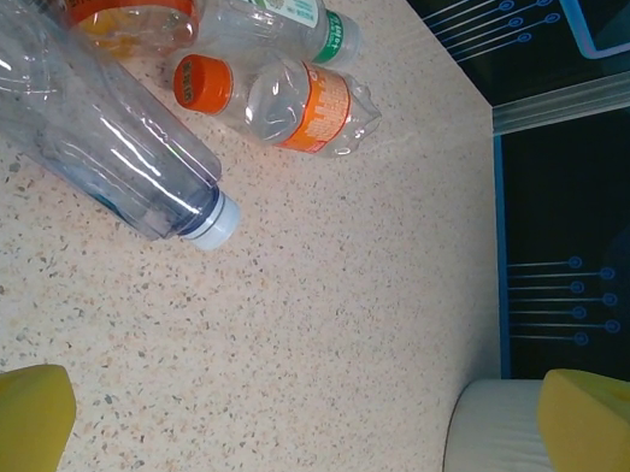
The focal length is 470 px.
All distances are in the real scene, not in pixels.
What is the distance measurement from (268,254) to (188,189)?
0.11 m

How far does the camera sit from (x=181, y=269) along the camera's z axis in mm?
268

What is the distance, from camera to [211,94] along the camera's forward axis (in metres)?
0.25

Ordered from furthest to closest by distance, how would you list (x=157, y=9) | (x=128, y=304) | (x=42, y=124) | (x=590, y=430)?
(x=128, y=304) → (x=157, y=9) → (x=42, y=124) → (x=590, y=430)

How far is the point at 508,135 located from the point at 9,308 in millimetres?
801

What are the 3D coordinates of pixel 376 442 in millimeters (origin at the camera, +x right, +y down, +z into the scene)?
(52, 175, 405)

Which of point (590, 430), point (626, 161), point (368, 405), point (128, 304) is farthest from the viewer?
point (626, 161)

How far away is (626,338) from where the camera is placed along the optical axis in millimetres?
644

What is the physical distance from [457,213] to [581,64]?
0.31 metres

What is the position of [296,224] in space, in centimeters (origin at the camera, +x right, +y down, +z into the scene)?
(-1.4, -0.9, 35.2)

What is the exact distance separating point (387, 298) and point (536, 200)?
0.44 metres

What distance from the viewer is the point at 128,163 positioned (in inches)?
7.89

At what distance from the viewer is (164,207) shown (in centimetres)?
21.8

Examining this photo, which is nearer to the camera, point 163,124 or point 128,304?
point 163,124

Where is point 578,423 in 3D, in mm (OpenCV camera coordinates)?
(45, 32, 82)

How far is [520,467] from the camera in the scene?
1.459 ft

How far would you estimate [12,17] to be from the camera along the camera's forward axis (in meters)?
0.16

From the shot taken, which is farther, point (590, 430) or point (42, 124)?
point (42, 124)

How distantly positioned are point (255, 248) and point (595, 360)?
571 mm

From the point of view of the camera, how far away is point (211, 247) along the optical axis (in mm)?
245

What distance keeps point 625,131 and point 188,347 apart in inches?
28.38

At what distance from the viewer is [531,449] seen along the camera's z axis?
44.9 centimetres

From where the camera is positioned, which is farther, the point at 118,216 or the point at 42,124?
the point at 118,216
